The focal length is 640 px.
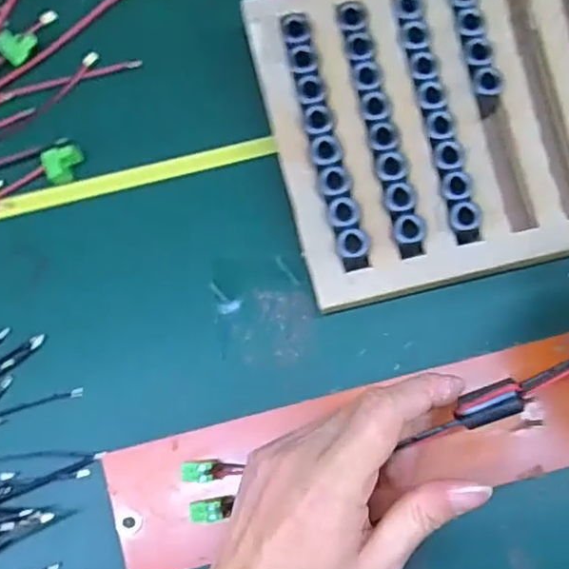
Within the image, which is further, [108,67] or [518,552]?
[108,67]

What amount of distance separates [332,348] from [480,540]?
13.7 centimetres

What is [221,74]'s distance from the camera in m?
0.43

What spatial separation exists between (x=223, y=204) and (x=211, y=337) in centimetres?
7.6

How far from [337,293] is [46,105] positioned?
7.97 inches

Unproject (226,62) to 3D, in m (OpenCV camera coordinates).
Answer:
(-0.031, -0.131, 0.429)

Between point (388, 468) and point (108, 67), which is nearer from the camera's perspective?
point (388, 468)

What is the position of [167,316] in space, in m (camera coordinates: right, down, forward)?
(-0.064, 0.021, 0.384)

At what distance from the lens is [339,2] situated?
1.256 feet

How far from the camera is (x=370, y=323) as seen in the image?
0.37 meters

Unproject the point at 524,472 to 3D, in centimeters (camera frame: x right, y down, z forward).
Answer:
(13.2, 10.3, 32.7)

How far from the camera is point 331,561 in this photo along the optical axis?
257 millimetres

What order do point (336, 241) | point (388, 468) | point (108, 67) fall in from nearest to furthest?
point (388, 468) → point (336, 241) → point (108, 67)

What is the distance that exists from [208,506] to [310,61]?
246mm

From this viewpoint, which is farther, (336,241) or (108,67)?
(108,67)

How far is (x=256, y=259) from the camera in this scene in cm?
38.3

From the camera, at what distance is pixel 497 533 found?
1.067 feet

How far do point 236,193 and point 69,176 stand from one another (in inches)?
3.78

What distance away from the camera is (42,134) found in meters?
0.41

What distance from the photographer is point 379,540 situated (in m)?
0.27

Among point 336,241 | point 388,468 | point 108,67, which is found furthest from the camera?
point 108,67

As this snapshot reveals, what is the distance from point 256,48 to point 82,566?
0.30 meters

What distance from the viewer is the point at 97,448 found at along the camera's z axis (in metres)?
0.37
